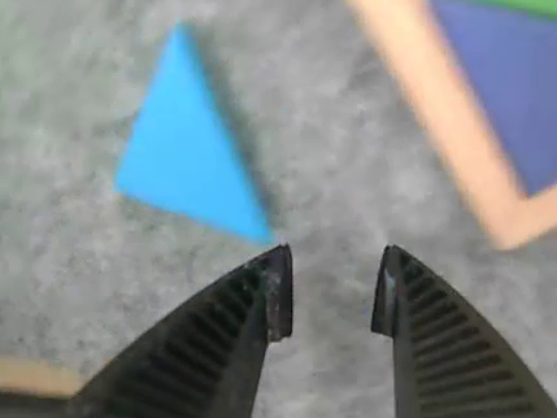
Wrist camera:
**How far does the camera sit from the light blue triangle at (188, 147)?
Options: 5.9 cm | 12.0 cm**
12.0 cm

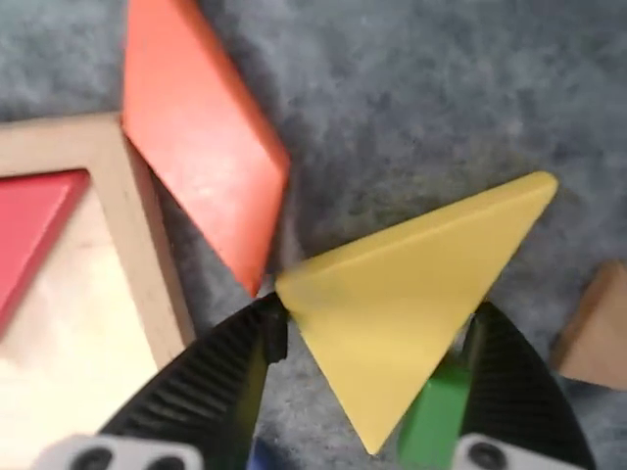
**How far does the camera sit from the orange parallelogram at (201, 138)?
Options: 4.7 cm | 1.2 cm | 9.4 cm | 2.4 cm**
9.4 cm

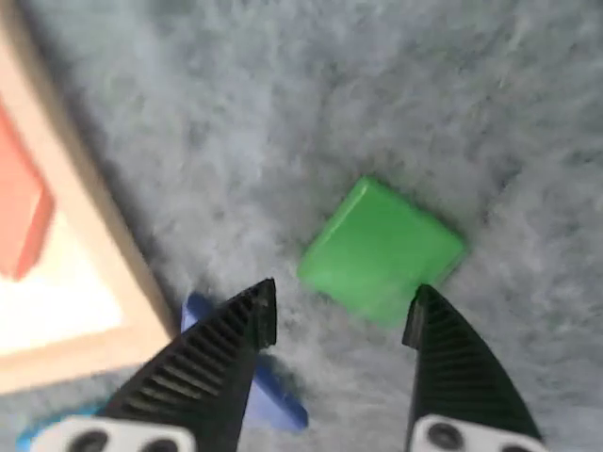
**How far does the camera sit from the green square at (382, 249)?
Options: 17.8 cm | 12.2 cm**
12.2 cm

